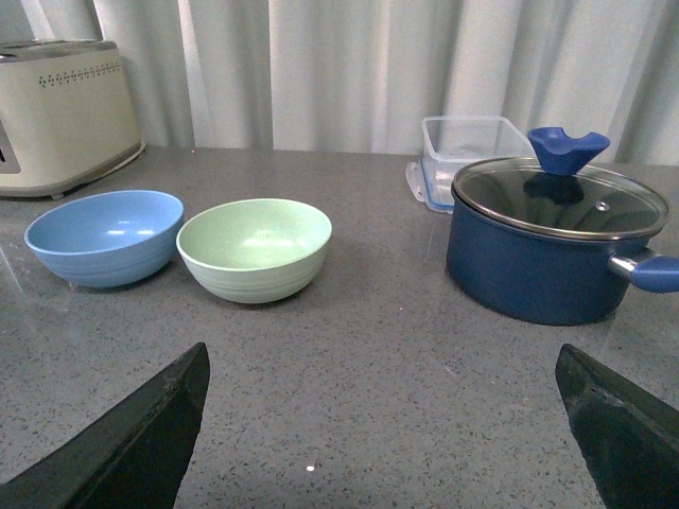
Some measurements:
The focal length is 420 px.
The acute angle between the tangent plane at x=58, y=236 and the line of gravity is 30°.
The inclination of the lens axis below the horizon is 30°.
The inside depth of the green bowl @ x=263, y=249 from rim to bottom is 50mm.
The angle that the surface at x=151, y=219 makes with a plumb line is 26°.
